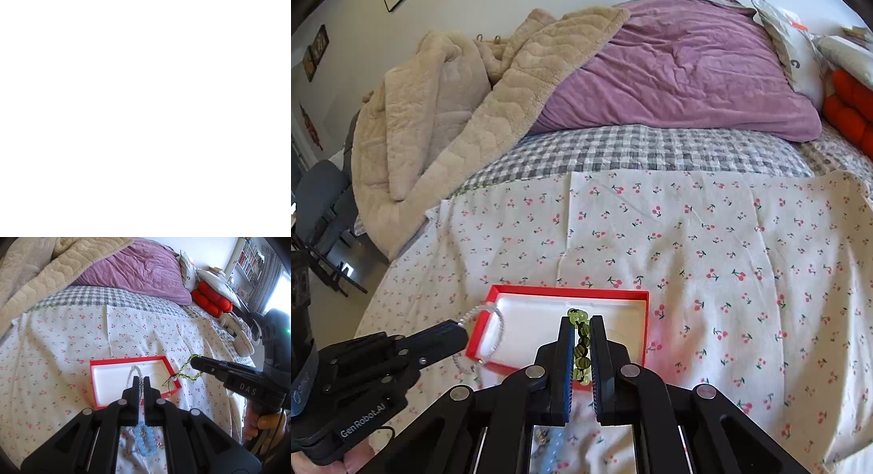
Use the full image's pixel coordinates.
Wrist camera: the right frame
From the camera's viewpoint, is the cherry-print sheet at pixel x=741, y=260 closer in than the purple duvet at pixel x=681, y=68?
yes
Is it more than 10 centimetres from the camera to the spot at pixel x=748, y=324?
yes
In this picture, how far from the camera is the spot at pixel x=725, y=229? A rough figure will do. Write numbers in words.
twenty-nine centimetres
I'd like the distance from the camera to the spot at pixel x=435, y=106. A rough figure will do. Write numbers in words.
sixty centimetres
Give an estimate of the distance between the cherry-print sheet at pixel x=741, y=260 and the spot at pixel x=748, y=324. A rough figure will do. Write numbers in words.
eight centimetres
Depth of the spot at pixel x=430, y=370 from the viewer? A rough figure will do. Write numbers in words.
twenty-six centimetres
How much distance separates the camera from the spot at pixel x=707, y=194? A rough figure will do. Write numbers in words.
thirty-two centimetres
